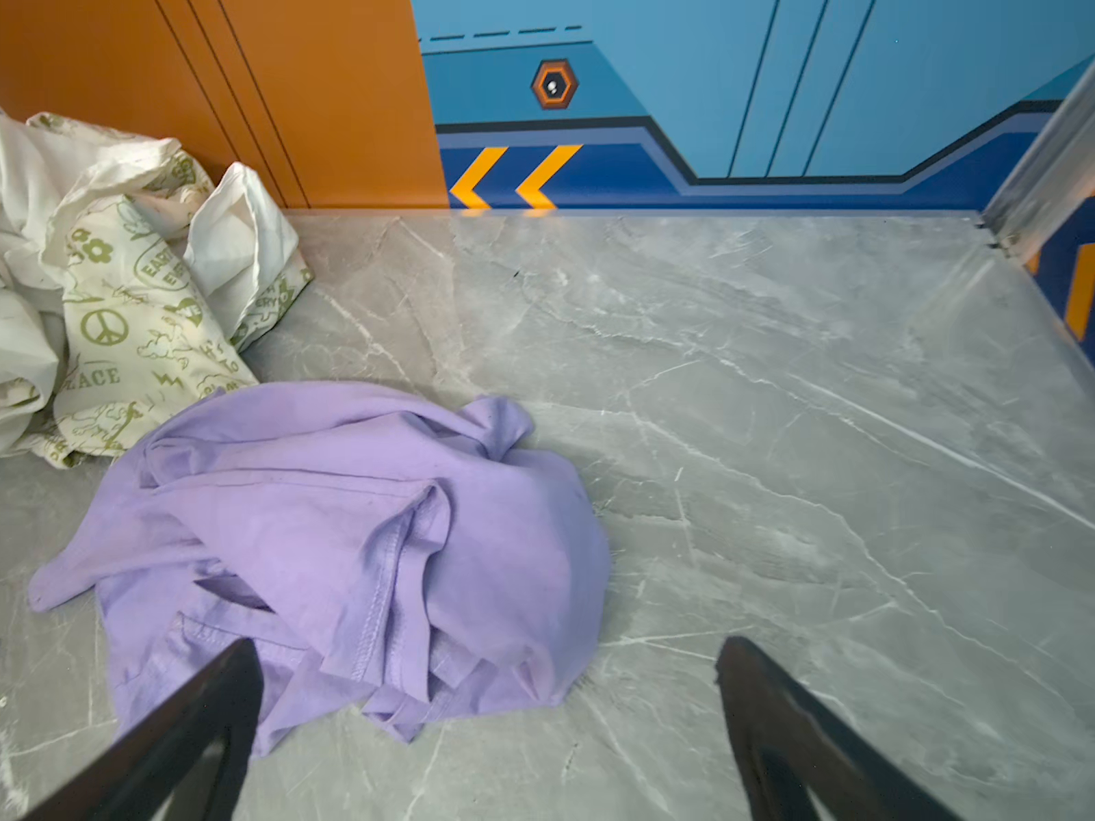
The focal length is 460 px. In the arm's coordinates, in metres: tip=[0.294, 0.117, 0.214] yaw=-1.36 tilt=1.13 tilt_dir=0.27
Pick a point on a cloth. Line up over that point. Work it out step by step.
Cloth: at (342, 523)
Spot straight below the gripper: (536, 733)
Gap right in the picture: about -0.103 m
Gap up in the picture: about 0.094 m
Picture right, in the arm's axes = (cos(yaw), sin(yaw)) = (cos(-1.36), sin(-1.36)) = (0.209, -0.978)
Picture up, in the arm's axes = (-sin(yaw), cos(yaw)) = (0.978, 0.209)
Move = gap right * picture right + gap up * picture up = -0.103 * (0.209, -0.978) + 0.094 * (0.978, 0.209) = (0.070, 0.120) m
New position = tip + move = (0.294, 0.117) + (0.070, 0.120) = (0.364, 0.237) m
Distance to move = sqrt(0.070^2 + 0.120^2) = 0.139 m
Already lined up (within 0.02 m)? 0.139 >= 0.02, so no
